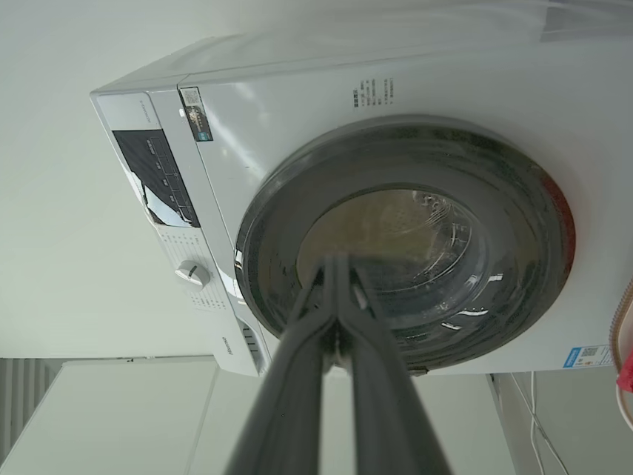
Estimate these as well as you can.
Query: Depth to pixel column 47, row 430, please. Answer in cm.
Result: 161.3 cm
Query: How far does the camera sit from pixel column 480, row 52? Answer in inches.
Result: 15.2 in
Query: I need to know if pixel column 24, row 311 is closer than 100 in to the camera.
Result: yep
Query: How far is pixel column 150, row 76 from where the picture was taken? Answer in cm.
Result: 49.1 cm
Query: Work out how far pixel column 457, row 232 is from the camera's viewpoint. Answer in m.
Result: 0.570 m
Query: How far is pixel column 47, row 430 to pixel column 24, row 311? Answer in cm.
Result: 54.4 cm
